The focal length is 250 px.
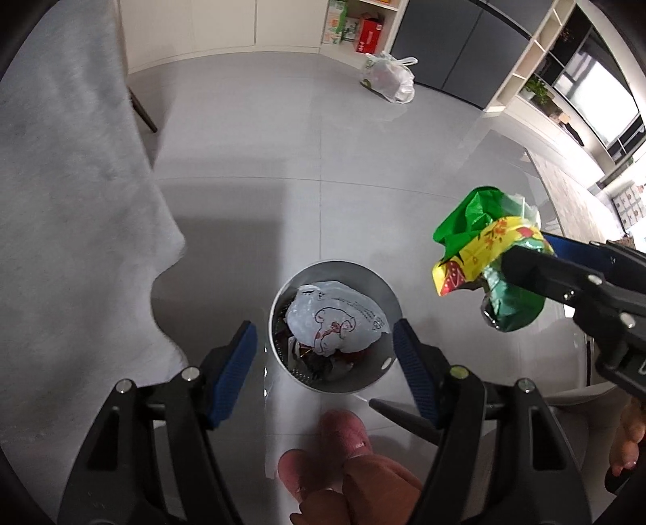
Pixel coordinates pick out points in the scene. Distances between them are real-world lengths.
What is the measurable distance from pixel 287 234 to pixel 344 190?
26.0cm

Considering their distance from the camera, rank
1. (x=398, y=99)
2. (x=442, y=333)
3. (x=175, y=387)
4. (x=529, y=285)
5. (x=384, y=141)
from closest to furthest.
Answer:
(x=175, y=387)
(x=529, y=285)
(x=442, y=333)
(x=384, y=141)
(x=398, y=99)

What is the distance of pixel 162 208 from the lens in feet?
0.545

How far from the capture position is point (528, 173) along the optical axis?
115.8 cm

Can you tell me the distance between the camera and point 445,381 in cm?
7.2

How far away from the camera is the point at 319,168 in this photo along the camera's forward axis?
84.4 cm

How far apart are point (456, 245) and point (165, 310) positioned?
2.395 feet

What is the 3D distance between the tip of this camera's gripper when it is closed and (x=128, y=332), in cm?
14.0

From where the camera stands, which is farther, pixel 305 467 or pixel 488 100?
pixel 488 100

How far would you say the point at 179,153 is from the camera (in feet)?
2.590

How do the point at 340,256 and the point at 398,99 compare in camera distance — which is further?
the point at 398,99

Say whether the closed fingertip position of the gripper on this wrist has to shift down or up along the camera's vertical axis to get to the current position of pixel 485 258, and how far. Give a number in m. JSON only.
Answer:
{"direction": "up", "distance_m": 0.037}

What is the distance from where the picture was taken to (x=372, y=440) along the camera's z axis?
56.4 centimetres

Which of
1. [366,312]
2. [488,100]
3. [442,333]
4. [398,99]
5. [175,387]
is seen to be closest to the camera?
[175,387]

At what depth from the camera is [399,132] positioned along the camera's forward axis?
1000 millimetres

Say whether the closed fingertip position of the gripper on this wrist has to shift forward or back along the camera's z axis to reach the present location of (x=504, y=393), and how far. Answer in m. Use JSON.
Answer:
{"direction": "back", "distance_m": 0.067}

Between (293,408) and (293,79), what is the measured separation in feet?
4.768

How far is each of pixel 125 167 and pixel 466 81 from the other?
6.203ft

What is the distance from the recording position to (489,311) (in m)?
0.117

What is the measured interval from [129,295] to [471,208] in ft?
0.771

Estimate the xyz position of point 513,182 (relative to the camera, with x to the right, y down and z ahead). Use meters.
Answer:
(1.104, -0.462, 1.068)

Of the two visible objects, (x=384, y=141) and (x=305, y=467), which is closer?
(x=305, y=467)

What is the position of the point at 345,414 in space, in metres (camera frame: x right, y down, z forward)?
(0.059, 0.407, 0.569)

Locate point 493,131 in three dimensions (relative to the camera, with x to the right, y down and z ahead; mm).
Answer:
(1196, -921, 1248)

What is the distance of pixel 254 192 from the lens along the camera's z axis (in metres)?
0.771

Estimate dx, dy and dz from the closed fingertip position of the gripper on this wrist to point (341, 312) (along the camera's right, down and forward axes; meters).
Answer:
(0.034, 0.060, 0.333)

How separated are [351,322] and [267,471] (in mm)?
518
